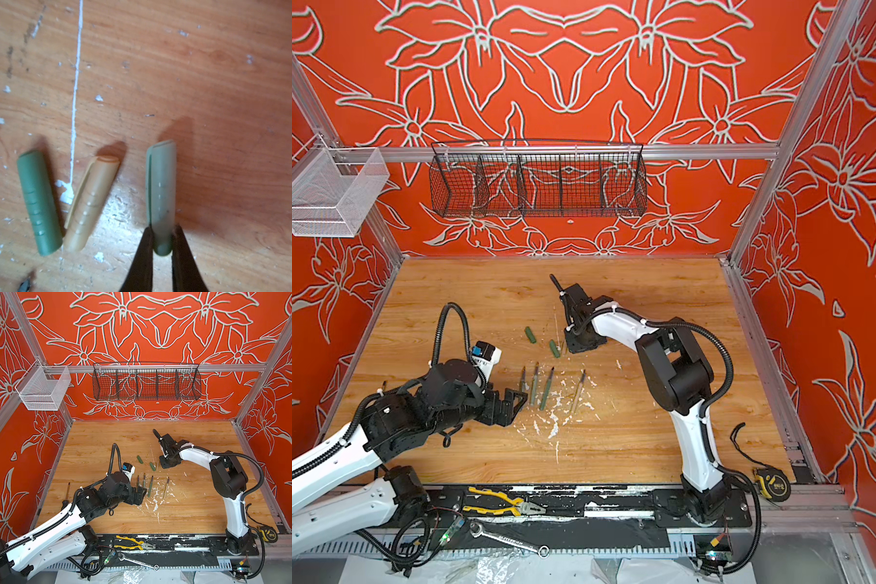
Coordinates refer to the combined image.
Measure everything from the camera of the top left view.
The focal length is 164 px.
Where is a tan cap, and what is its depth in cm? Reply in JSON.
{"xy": [88, 204], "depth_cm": 9.0}
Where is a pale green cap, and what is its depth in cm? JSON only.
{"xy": [161, 189], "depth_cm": 8.3}
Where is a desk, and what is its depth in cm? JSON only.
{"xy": [263, 101], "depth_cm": 8.8}
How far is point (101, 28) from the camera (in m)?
0.09
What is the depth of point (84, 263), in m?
0.11
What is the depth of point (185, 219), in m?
0.10
